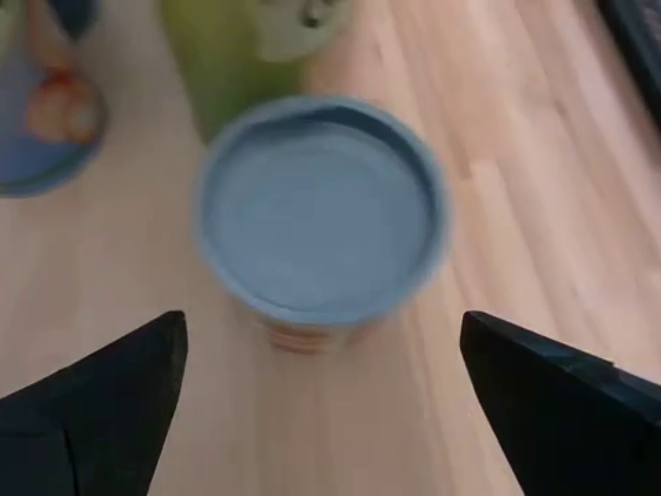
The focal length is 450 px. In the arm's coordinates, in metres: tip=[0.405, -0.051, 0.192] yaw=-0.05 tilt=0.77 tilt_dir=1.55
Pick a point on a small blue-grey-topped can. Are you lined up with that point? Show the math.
Small blue-grey-topped can: pixel (320, 222)
Spot straight below the gripper: (331, 328)
Gap right in the image ~ -0.003 m
Gap up in the image ~ 0.027 m
Image right, in the arm's axes = (cos(yaw), sin(yaw)) = (cos(-0.05), sin(-0.05)) = (0.999, -0.050)
Image up, in the arm's axes = (-sin(yaw), cos(yaw)) = (0.050, 0.999)
Move = gap right * image right + gap up * image up = -0.003 * (0.999, -0.050) + 0.027 * (0.050, 0.999) = (-0.002, 0.027) m
Goal = tip + move = (0.405, -0.051) + (-0.002, 0.027) = (0.403, -0.024) m
Distance to move = sqrt((-0.002)**2 + 0.027**2) = 0.027 m
Lined up (within 0.02 m)? 0.027 >= 0.02, so no
